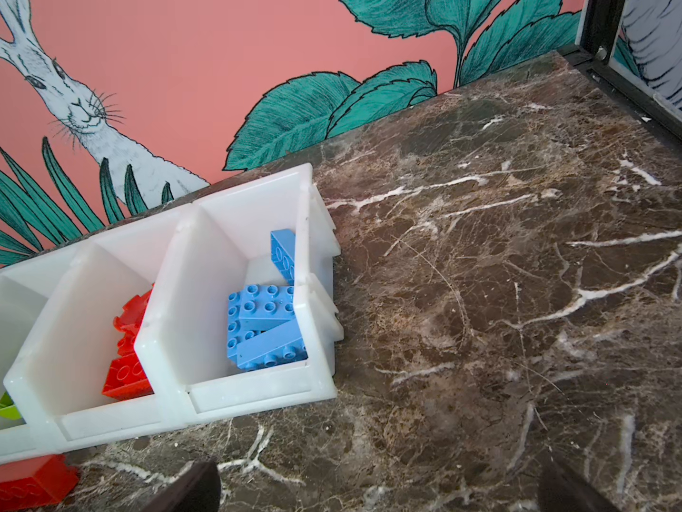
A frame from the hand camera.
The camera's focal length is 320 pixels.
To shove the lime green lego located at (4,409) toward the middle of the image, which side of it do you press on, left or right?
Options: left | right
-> left
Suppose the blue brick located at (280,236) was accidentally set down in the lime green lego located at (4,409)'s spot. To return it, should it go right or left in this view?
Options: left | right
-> right
